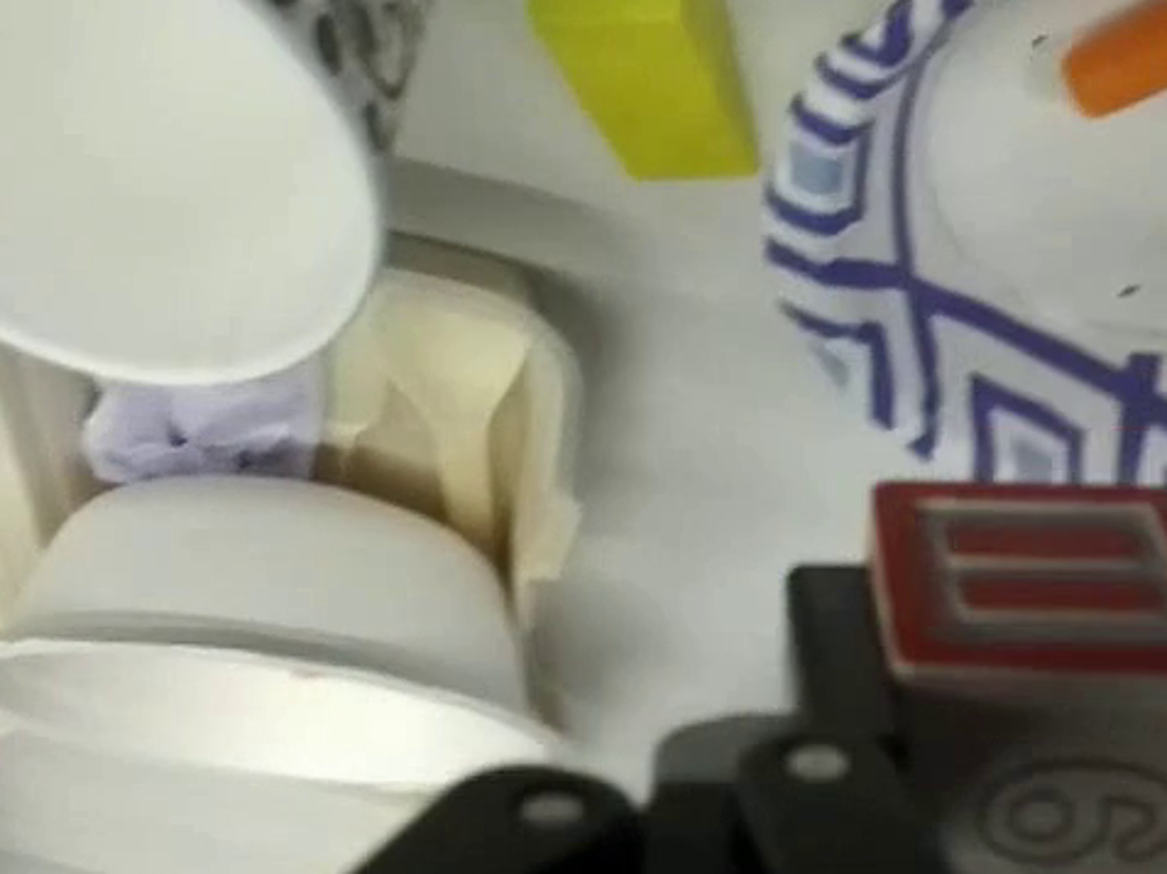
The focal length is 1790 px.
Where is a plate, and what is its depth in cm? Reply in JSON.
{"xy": [1033, 326], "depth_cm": 37.8}
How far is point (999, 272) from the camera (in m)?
0.37
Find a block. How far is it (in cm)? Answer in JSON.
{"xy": [632, 20], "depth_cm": 32.0}
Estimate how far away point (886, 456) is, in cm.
42.9
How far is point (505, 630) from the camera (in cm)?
44.6
